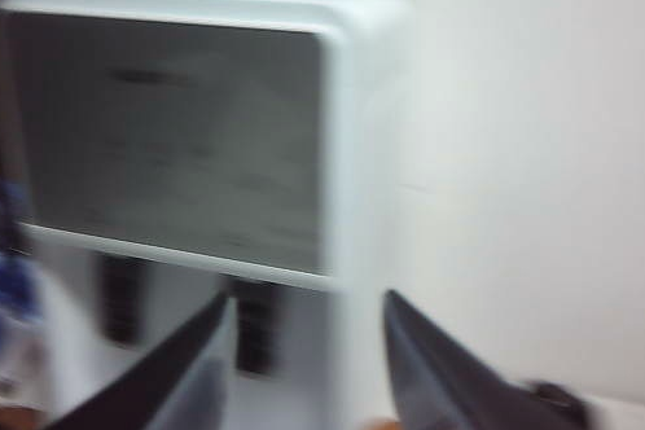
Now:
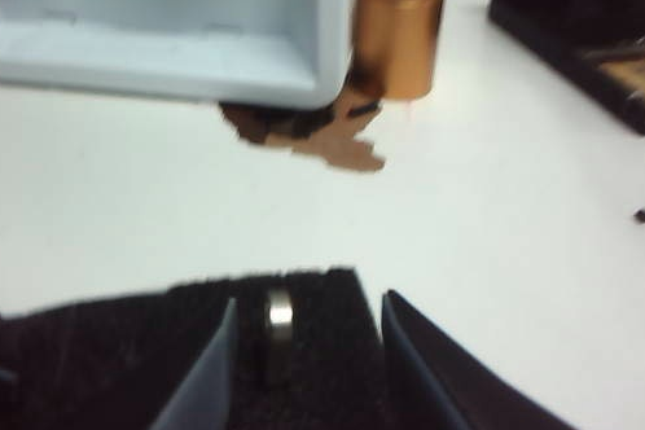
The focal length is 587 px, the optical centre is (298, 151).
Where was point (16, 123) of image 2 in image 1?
out of view
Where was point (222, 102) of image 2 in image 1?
out of view
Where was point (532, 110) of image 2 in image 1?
out of view
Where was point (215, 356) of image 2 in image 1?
on the gripper
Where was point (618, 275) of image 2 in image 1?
out of view
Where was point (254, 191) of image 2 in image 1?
out of view
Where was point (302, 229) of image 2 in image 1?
out of view
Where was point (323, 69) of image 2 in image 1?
out of view
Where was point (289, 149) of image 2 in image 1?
out of view
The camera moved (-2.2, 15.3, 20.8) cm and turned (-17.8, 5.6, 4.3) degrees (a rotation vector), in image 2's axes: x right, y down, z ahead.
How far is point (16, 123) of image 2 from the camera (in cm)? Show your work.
In image 1: out of view, so can't triangulate
Estimated depth ≈ 29.7 cm
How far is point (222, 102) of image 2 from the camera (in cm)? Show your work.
In image 1: out of view, so can't triangulate
Estimated depth ≈ 31.2 cm
